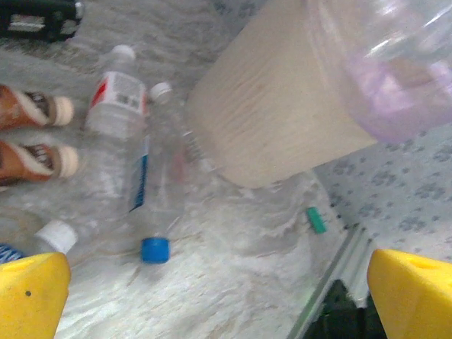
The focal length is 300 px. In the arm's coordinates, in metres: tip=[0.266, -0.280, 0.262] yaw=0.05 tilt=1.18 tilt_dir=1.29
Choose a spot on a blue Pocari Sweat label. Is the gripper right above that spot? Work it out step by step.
Blue Pocari Sweat label: at (1, 253)
Spot straight below the gripper: (37, 328)
Gap right in the picture ≈ -0.049 m
Gap up in the picture ≈ 0.042 m
Picture right, in the arm's axes = (cos(yaw), sin(yaw)) = (cos(0.05), sin(0.05)) = (0.999, 0.050)
Picture up, in the arm's axes = (-sin(yaw), cos(yaw)) = (-0.050, 0.999)
Move = gap right × picture right + gap up × picture up = -0.049 × (0.999, 0.050) + 0.042 × (-0.050, 0.999) = (-0.051, 0.040) m
New position = tip + move = (0.266, -0.280) + (-0.051, 0.040) = (0.215, -0.240) m
Distance to move = √((-0.051)² + 0.040²) = 0.065 m
Lined up (within 0.02 m)? 0.065 ≥ 0.02, so no
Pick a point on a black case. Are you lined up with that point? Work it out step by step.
Black case: at (24, 5)
Spot straight below the gripper: (37, 328)
Gap right in the picture ≈ -0.119 m
Gap up in the picture ≈ 0.285 m
Picture right, in the arm's axes = (cos(yaw), sin(yaw)) = (cos(0.05), sin(0.05)) = (0.999, 0.050)
Picture up, in the arm's axes = (-sin(yaw), cos(yaw)) = (-0.050, 0.999)
Move = gap right × picture right + gap up × picture up = -0.119 × (0.999, 0.050) + 0.285 × (-0.050, 0.999) = (-0.133, 0.279) m
New position = tip + move = (0.266, -0.280) + (-0.133, 0.279) = (0.133, -0.001) m
Distance to move = √((-0.133)² + 0.279²) = 0.309 m
Lined up (within 0.02 m)? 0.309 ≥ 0.02, so no
